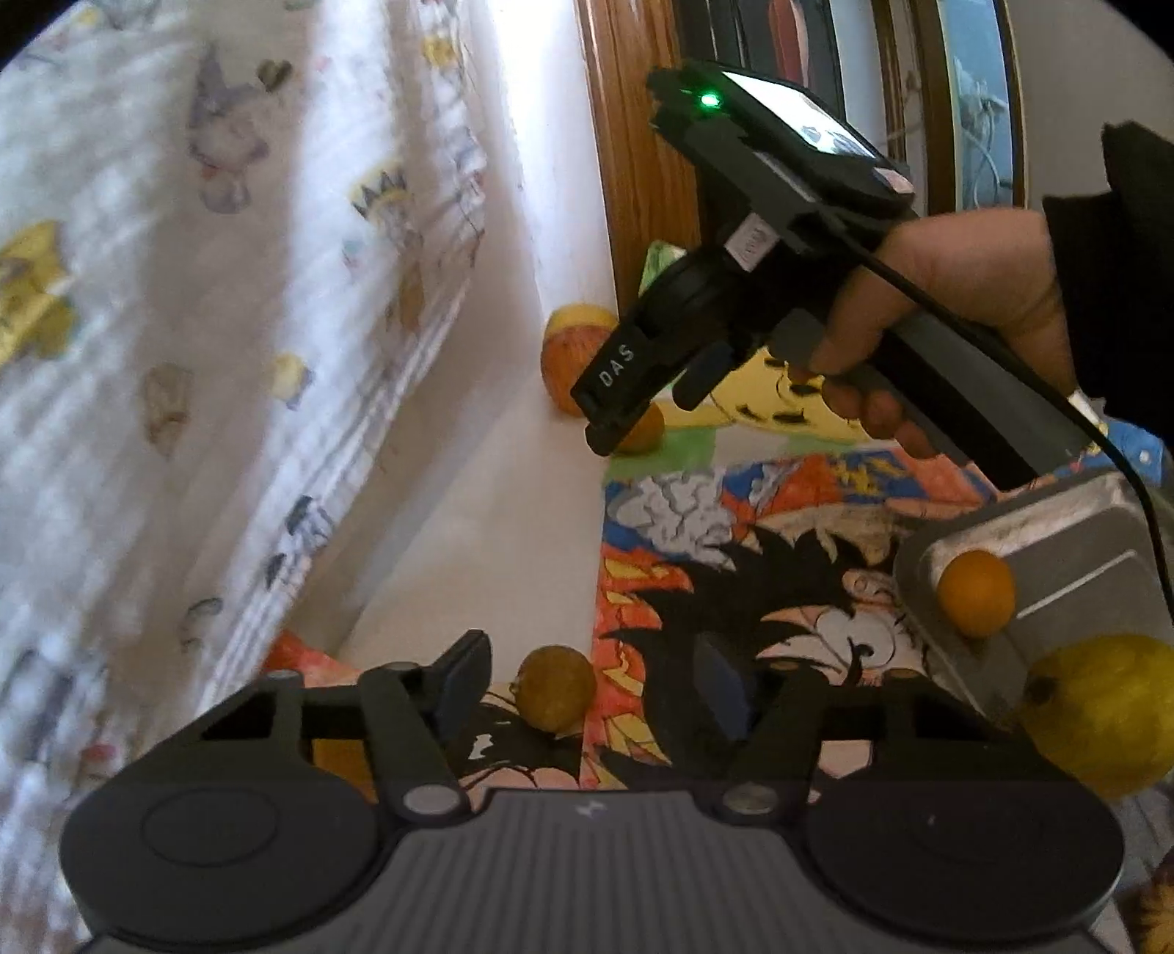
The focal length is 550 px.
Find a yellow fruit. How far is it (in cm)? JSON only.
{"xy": [976, 588], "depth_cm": 16.3}
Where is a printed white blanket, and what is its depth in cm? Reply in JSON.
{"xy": [242, 194], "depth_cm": 12.9}
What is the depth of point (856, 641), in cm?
18.4
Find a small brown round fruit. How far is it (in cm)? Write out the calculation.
Location: (556, 677)
Edge pixels: (517, 679), (593, 698)
Span in the image = sqrt((593 - 517)^2 + (698 - 679)^2) = 78 px
Physical span ≈ 2.6 cm
Distance from the camera = focal length * physical span / span in the image = 550 * 2.6 / 78 = 18.3 cm
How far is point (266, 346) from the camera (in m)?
0.15
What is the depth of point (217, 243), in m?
0.12
